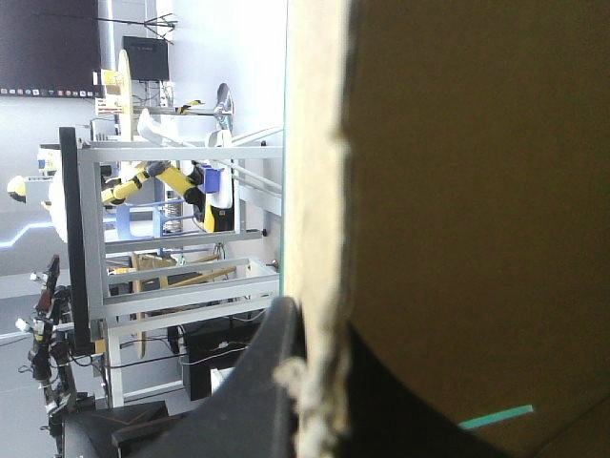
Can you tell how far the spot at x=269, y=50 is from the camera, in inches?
Around 116.4in.
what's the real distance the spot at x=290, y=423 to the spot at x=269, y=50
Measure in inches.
Around 120.6in.
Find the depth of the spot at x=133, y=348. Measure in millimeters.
Maybe 2349mm.
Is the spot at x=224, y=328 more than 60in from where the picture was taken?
Yes.
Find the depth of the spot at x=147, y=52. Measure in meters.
Its depth is about 4.875m.
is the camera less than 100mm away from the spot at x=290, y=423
Yes.
